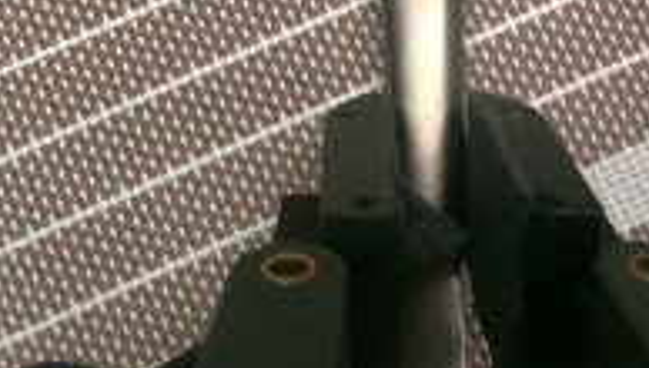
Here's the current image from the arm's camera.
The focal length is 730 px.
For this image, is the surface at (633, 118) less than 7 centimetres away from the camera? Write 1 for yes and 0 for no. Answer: 0
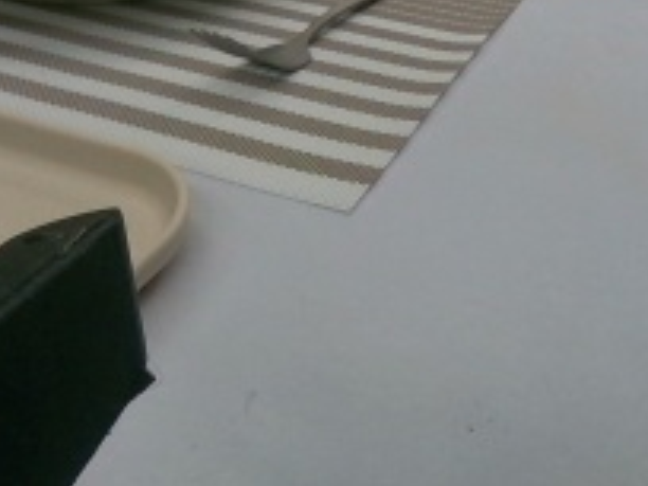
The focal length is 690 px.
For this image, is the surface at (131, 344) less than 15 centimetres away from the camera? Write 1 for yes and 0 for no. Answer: 1
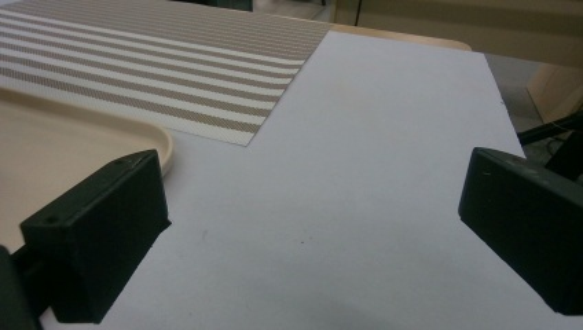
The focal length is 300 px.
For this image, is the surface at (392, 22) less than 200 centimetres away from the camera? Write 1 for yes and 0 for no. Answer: 1
